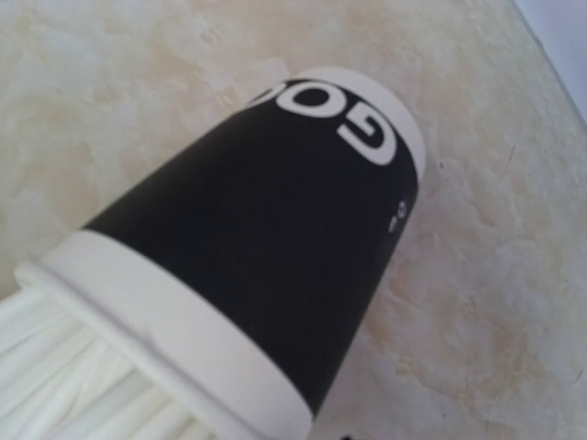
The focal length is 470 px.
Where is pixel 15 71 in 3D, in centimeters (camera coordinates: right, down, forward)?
(-10.2, -5.6, 15.5)

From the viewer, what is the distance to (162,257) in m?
0.089

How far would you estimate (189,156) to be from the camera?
12.0 cm

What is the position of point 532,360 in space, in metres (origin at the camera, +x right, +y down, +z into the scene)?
(0.132, 0.076, 0.232)

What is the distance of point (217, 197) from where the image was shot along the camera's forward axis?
4.03 inches

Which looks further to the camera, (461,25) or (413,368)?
(461,25)

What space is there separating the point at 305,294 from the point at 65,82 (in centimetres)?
12.8

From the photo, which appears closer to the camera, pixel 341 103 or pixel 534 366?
pixel 341 103

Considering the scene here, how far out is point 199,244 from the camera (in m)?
0.093

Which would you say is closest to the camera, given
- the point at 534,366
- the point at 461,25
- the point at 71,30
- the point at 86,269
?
the point at 86,269

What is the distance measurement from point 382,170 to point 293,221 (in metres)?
0.038

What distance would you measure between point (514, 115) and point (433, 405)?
176mm

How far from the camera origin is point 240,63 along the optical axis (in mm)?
194

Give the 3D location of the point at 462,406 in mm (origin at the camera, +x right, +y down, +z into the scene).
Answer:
(83, 89, 207)

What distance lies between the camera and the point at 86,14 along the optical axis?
170 millimetres

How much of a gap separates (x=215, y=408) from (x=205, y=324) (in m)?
0.015

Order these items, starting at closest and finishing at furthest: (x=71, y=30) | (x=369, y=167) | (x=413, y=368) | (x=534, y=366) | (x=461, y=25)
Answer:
1. (x=369, y=167)
2. (x=71, y=30)
3. (x=413, y=368)
4. (x=534, y=366)
5. (x=461, y=25)

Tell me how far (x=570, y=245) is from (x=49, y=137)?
0.935ft

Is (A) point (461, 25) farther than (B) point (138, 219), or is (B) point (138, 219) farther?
(A) point (461, 25)

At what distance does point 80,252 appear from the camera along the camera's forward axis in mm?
91

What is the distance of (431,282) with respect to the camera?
21.2 centimetres

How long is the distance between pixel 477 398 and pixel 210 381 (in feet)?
0.586

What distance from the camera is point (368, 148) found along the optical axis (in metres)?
0.127
